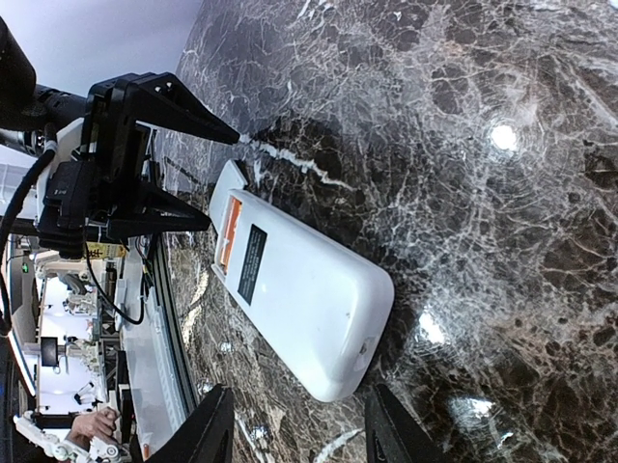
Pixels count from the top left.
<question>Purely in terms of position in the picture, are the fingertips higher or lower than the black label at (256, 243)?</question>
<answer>lower</answer>
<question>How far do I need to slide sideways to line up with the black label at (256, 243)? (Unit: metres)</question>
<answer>0.021 to the left</answer>
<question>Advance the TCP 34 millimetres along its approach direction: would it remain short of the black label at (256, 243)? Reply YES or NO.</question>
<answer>YES</answer>
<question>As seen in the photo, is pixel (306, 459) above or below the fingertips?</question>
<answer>below</answer>
